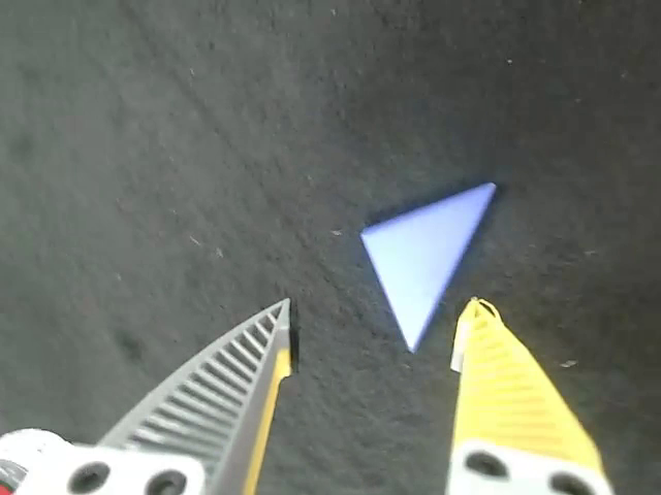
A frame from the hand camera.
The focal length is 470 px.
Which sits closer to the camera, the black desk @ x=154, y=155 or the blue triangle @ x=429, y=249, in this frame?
The nearer one is the blue triangle.
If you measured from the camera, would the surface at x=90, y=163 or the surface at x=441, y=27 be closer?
Should be the surface at x=441, y=27.
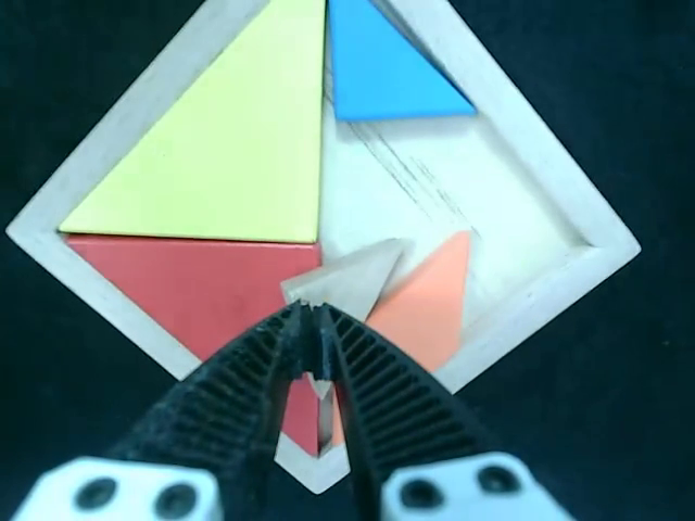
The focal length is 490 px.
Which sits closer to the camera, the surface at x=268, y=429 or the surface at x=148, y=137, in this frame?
The nearer one is the surface at x=268, y=429.
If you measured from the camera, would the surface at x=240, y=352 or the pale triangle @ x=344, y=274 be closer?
Should be the surface at x=240, y=352.
